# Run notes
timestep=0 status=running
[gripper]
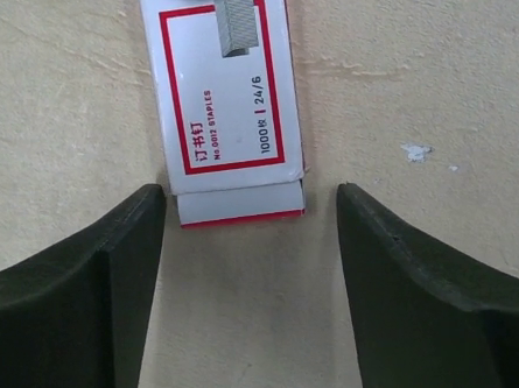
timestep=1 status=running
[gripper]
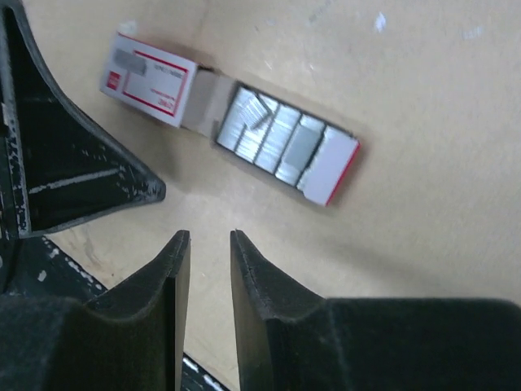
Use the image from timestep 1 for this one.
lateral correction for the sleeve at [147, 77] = left
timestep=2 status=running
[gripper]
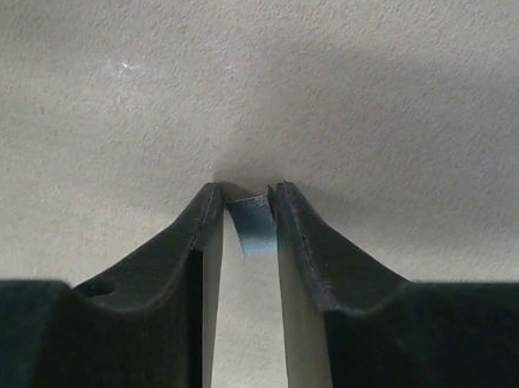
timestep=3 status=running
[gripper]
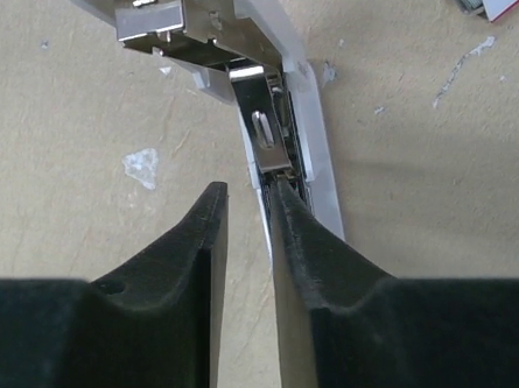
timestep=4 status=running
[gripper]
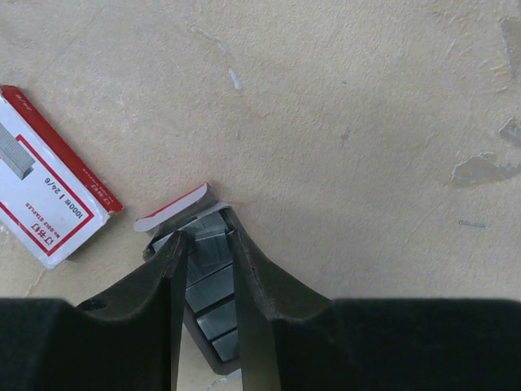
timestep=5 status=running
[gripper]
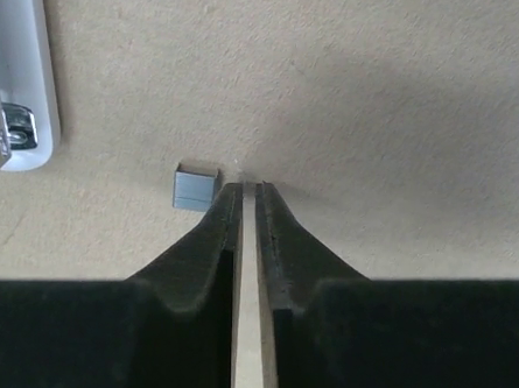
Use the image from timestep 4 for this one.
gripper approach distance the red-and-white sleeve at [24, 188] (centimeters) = 1.0
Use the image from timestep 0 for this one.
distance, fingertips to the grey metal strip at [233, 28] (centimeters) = 4.8
